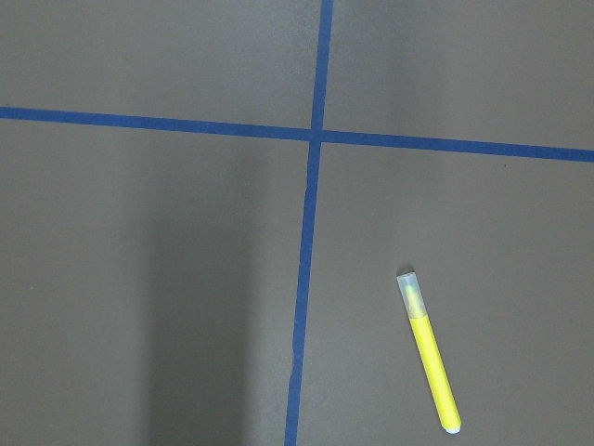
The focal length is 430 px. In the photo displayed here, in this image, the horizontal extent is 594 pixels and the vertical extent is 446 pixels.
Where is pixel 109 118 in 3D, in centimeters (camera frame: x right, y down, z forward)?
(-16.1, -8.8, 36.8)

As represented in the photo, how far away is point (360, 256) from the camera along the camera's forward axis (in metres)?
0.362

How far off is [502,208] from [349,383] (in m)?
0.195

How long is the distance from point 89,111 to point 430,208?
0.992 feet

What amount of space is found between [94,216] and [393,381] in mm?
290

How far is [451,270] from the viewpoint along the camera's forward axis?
14.17 inches

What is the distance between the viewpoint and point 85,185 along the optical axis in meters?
0.368

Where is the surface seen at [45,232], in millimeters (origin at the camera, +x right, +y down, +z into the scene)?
(-217, 10, 368)

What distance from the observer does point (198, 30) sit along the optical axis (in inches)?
14.42

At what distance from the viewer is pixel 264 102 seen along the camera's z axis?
364 millimetres

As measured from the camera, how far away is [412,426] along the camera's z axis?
1.181 ft

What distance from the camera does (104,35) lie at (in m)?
0.368

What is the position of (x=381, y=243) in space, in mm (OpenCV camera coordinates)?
(71, 19, 361)

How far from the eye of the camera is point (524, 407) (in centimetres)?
35.8

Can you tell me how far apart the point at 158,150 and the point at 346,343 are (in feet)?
0.753

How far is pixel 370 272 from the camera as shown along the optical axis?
36.1 cm

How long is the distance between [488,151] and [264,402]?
0.931ft

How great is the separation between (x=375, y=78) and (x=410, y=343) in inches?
8.87
